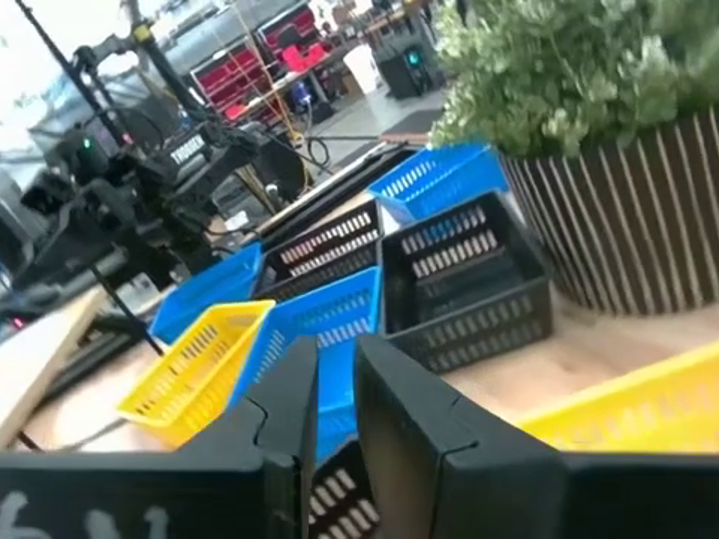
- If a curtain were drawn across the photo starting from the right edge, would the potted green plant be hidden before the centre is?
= yes
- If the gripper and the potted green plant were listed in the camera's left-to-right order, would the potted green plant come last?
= yes
